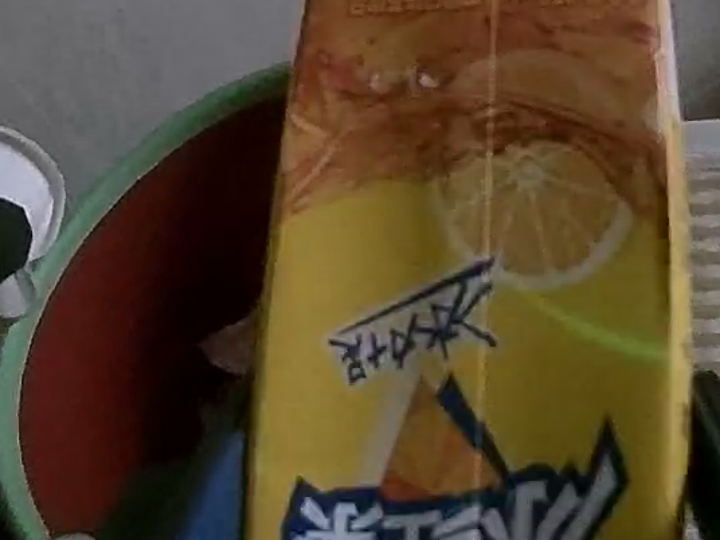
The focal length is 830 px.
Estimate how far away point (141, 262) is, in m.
0.36
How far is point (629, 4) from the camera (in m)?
0.12
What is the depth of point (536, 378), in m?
0.10
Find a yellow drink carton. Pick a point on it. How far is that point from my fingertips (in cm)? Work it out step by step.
Where the fingertips would meet: at (488, 407), depth: about 12.9 cm
Yellow drink carton: at (469, 480), depth: about 9.5 cm
Ahead = object depth - fingertip depth = 9.5 - 12.9 = -3.4 cm
Right of the fingertips: about -0.3 cm
Down from the fingertips: about 0.0 cm
Distance = sqrt(ahead^2 + right^2 + down^2) = sqrt((-3.4)^2 + (-0.3)^2 + 0.0^2) = 3.4 cm
